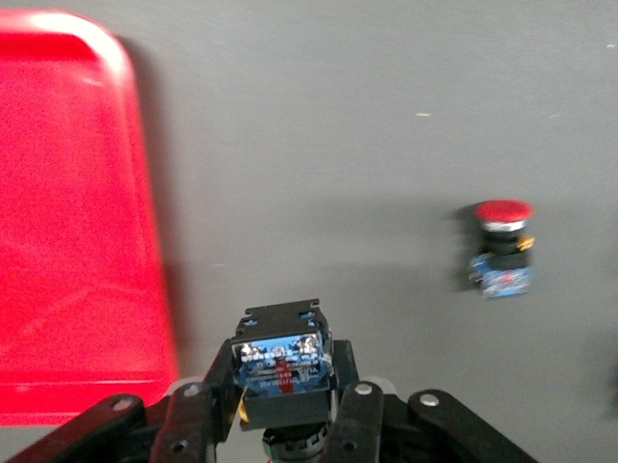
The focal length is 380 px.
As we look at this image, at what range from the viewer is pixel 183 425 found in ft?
0.309

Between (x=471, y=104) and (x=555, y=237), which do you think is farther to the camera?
(x=555, y=237)

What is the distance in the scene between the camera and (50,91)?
0.273m

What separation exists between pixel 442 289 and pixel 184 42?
281 millimetres

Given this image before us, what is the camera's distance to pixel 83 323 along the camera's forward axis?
0.332 meters

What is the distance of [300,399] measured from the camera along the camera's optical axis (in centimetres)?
13.8

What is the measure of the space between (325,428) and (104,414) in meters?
0.082

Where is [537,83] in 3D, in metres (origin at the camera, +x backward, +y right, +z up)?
(-0.274, 0.166, 0.113)

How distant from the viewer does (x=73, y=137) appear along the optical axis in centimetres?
28.3

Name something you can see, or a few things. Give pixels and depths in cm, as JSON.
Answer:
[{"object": "switch", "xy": [280, 363], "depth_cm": 13.5}]

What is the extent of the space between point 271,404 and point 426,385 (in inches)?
10.24

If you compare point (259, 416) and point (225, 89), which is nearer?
point (259, 416)

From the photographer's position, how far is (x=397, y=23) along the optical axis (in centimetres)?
26.2

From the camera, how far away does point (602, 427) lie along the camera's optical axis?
36.8 centimetres

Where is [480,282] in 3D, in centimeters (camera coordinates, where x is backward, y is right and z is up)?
(-32.0, 14.4, -4.0)

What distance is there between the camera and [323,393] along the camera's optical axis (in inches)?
5.40

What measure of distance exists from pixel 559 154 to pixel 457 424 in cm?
27.2
